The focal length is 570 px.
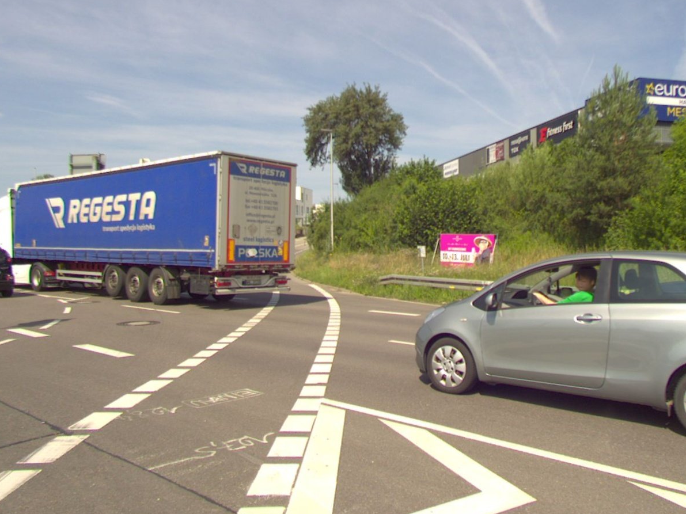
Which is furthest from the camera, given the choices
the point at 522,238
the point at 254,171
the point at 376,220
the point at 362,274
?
the point at 376,220

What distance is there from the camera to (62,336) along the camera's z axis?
10.6 metres

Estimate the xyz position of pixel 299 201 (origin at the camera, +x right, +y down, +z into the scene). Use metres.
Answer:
(-1.15, -1.46, 15.41)

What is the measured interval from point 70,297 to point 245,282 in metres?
8.71

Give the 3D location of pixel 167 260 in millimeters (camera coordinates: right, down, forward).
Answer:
(-4717, 79, 15939)

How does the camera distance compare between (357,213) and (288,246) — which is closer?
(288,246)

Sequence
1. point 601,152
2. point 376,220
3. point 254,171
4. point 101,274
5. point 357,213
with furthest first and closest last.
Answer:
point 357,213
point 376,220
point 601,152
point 101,274
point 254,171

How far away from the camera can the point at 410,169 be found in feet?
128

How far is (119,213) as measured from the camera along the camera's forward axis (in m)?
17.8

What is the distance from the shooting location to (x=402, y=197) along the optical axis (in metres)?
37.3

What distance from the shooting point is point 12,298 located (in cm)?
1947

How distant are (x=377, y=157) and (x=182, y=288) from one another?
4280 centimetres

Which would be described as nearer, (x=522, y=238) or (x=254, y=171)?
(x=254, y=171)

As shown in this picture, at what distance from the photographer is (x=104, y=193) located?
725 inches

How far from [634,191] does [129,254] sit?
69.2ft

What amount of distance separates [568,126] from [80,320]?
46602 millimetres

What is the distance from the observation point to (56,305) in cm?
1662

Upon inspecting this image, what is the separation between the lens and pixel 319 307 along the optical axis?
16.5 m

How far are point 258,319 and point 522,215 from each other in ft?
77.7

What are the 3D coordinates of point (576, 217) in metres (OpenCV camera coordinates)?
(10.71, -1.75, 25.68)

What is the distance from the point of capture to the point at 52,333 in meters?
11.1

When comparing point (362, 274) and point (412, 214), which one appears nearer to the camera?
point (362, 274)

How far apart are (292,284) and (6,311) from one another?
7.17 metres
